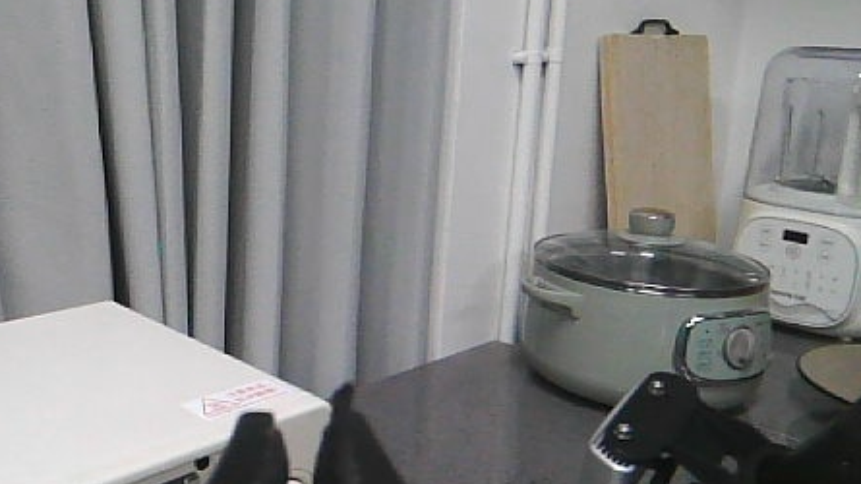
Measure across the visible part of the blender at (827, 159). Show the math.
True size: about 36.8 cm
Edge pixels: (827, 47), (827, 333)
Size in pixels = 333 - 47 = 286 px
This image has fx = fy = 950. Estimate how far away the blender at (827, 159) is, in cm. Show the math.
Depth = focal length * true size / size in pixels = 950 * 36.8 / 286 = 122.2 cm
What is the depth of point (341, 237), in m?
0.974
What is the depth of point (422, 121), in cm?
104.2
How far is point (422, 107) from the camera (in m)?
1.040
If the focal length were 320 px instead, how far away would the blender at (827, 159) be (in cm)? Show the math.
Depth = focal length * true size / size in pixels = 320 * 36.8 / 286 = 41.2 cm
